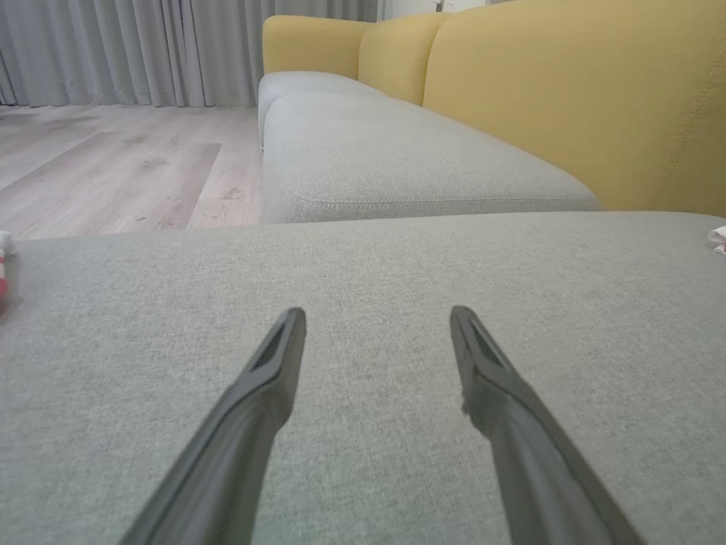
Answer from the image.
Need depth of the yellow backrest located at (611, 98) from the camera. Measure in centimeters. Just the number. 64.6
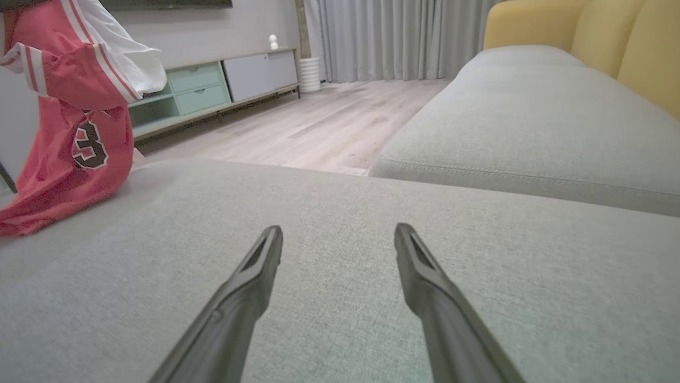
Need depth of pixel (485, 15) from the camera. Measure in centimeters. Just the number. 292.9
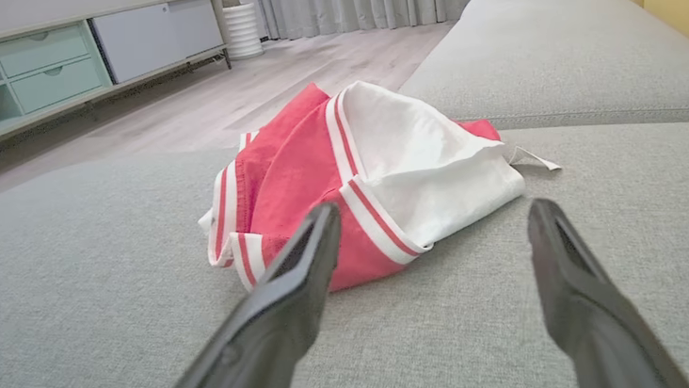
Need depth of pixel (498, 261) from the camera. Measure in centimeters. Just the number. 26.7
